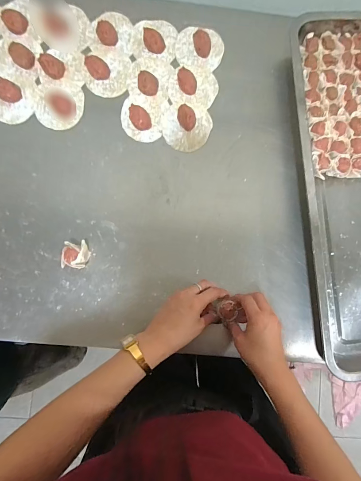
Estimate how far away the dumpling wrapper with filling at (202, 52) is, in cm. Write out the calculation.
Edges: (175, 49), (224, 49)
True size ≈ 8.5 cm
Size in pixels = 224 - 175 = 49 px
Focal length ≈ 300 px
Depth = focal length · true size / size in pixels = 300 · 8.5 / 49 = 52.0 cm
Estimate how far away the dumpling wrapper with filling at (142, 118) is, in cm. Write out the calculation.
Edges: (142, 95), (142, 142)
True size ≈ 7.9 cm
Size in pixels = 142 - 95 = 47 px
Depth = focal length · true size / size in pixels = 300 · 7.9 / 47 = 50.4 cm
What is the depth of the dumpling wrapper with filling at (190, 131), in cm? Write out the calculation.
Edges: (162, 128), (212, 128)
True size ≈ 8.4 cm
Size in pixels = 212 - 162 = 50 px
Depth = focal length · true size / size in pixels = 300 · 8.4 / 50 = 50.4 cm
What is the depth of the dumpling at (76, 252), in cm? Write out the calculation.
Edges: (61, 254), (91, 254)
True size ≈ 4.8 cm
Size in pixels = 91 - 61 = 30 px
Depth = focal length · true size / size in pixels = 300 · 4.8 / 30 = 48.0 cm
